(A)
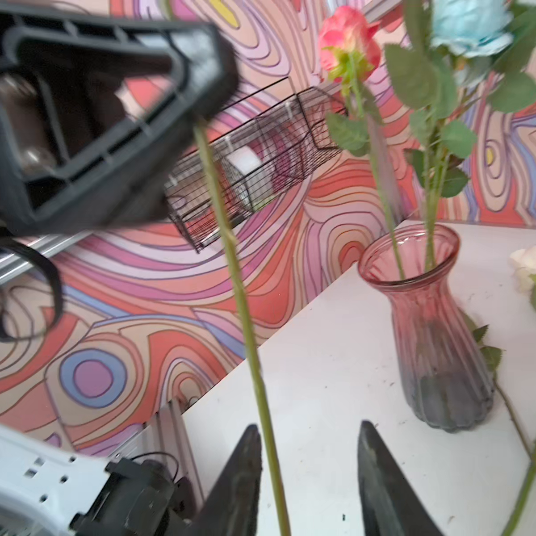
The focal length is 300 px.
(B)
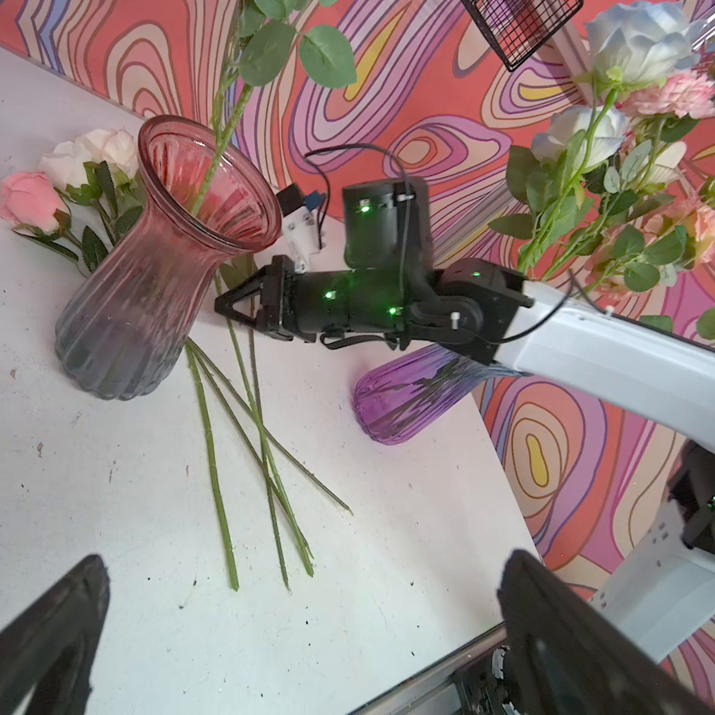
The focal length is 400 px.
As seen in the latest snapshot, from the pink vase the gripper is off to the right.
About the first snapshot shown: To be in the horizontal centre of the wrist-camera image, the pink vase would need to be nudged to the left.
